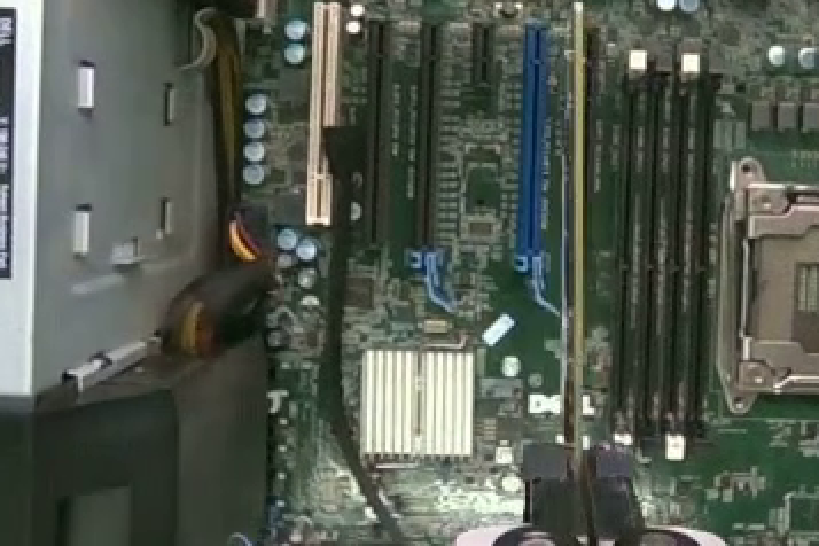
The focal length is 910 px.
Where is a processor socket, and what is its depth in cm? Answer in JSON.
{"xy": [810, 290], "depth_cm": 36.3}
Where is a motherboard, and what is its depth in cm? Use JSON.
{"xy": [689, 205], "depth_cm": 36.3}
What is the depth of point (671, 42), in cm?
36.4
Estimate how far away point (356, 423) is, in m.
0.360
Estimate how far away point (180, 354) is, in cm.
28.5
